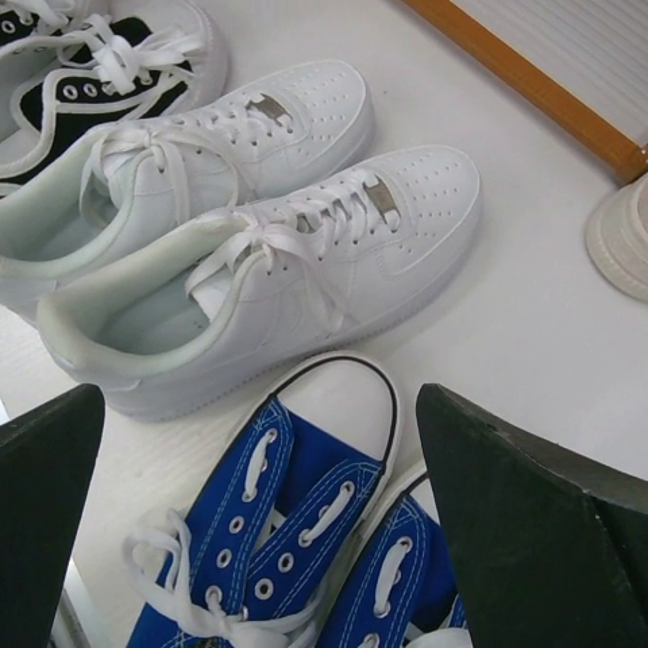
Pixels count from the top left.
Counting pixel columns from the left edge, does the black-and-white shoe at pixel (150, 60) sit in a lower-numbered column than the blue shoe at pixel (398, 594)?
yes

Looking from the camera, where would a wedge on the blue shoe at pixel (398, 594) stop it from drifting sideways into the black-and-white shoe at pixel (150, 60), left or right?
left

Sweeping your gaze down the frame from its upper edge, which would you notice first, the black-and-white shoe at pixel (150, 60) or the blue shoe at pixel (398, 594)?
the black-and-white shoe

